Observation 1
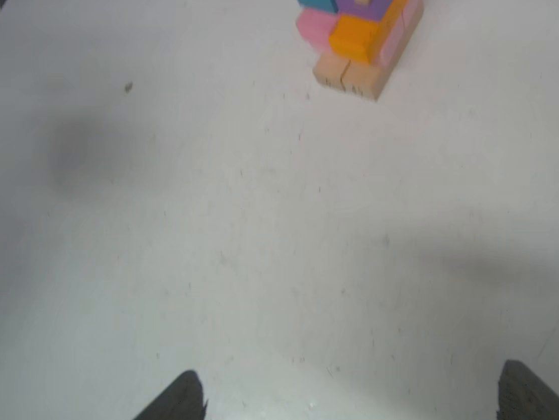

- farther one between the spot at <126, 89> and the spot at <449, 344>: the spot at <126, 89>
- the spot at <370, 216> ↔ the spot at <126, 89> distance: 26 centimeters
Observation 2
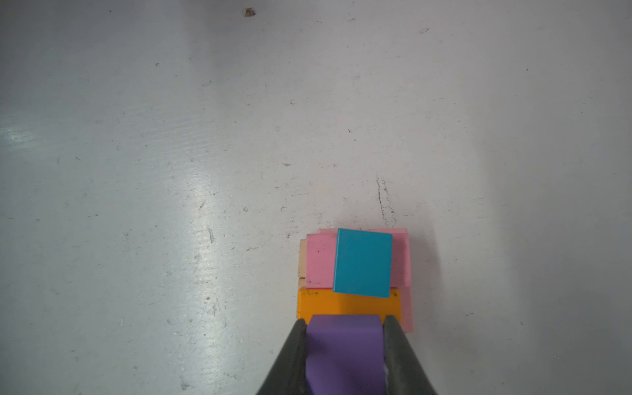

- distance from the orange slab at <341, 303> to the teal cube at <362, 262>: 3 centimeters
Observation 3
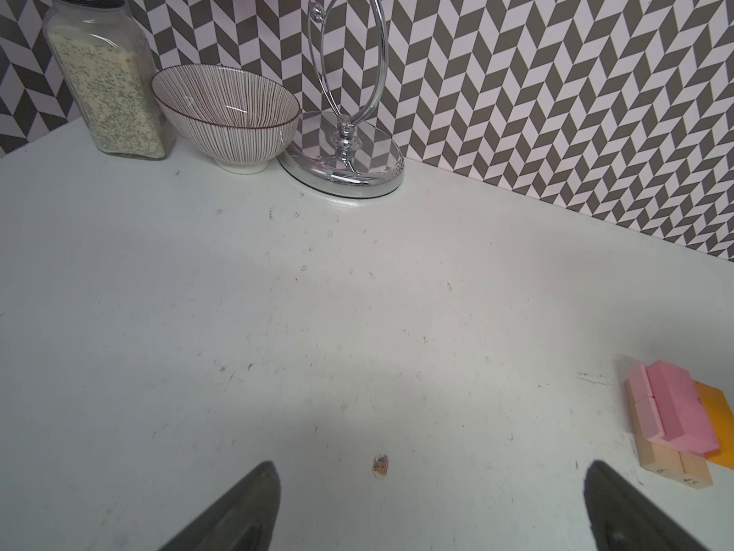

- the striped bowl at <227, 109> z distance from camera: 37 centimeters
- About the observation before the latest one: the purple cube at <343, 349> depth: 8 centimeters
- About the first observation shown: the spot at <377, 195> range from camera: 20 centimeters
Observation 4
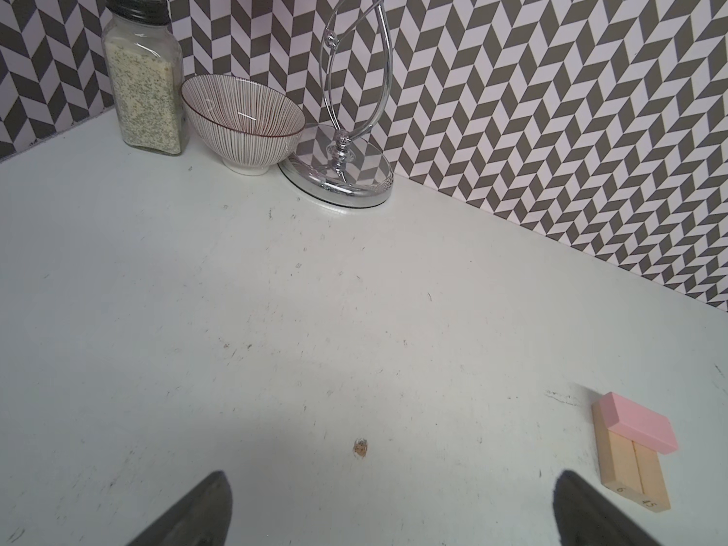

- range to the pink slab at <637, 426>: 26 centimeters
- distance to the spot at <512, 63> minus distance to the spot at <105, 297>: 18 centimeters
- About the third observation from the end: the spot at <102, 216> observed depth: 17 centimeters
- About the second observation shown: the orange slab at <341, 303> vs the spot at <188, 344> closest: the orange slab at <341, 303>
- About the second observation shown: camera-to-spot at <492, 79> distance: 20 centimeters
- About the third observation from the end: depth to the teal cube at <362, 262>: 12 centimeters
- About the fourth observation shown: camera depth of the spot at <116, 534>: 15 centimeters
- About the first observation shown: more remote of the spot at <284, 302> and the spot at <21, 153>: the spot at <21, 153>
